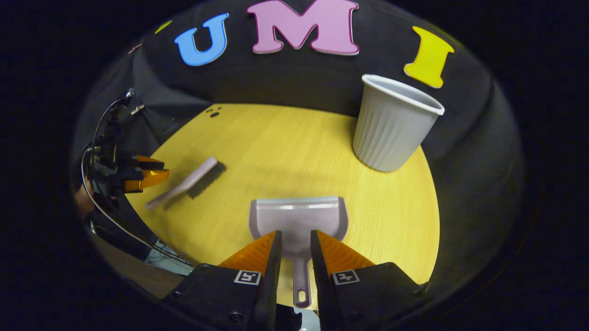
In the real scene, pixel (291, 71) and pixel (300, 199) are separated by 50 cm, point to point.
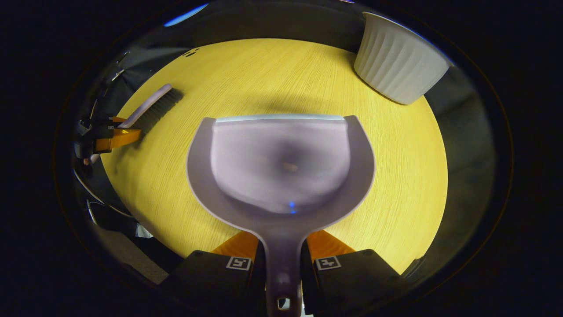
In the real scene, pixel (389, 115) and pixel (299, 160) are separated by 23 cm, point to point.
